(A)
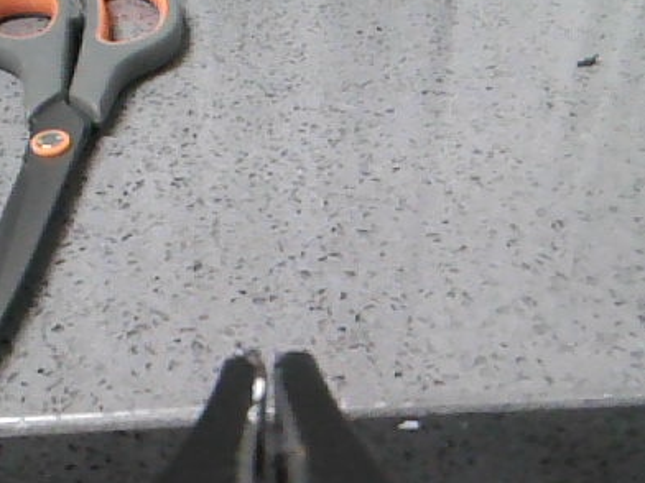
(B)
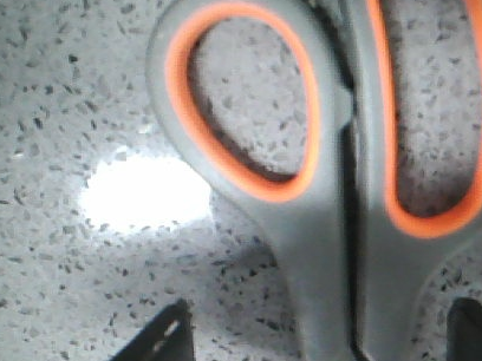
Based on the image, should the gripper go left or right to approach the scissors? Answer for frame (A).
left
